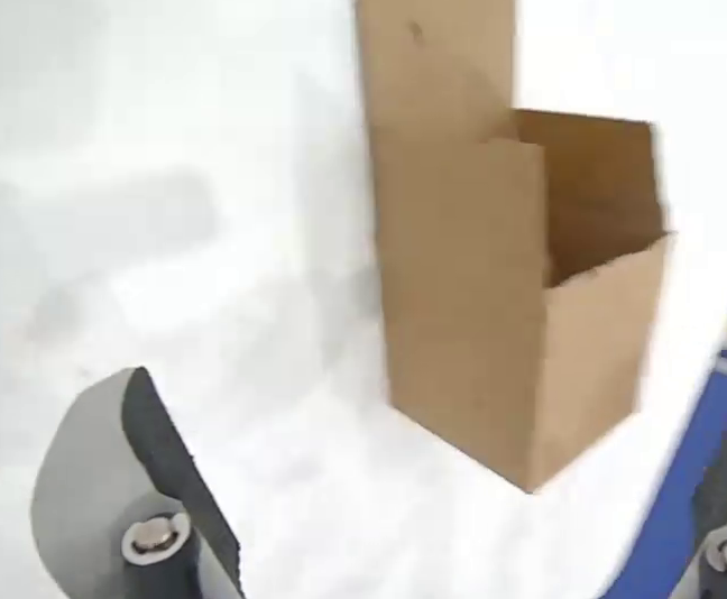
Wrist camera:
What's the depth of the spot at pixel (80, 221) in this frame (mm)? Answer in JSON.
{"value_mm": 149}
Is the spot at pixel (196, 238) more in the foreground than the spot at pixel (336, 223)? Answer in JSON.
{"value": true}
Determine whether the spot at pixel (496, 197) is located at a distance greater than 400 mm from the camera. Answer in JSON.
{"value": false}
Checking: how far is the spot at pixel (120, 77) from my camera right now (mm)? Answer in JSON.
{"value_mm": 148}
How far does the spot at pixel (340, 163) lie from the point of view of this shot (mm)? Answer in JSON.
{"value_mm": 193}
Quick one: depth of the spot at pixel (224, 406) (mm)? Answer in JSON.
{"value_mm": 188}
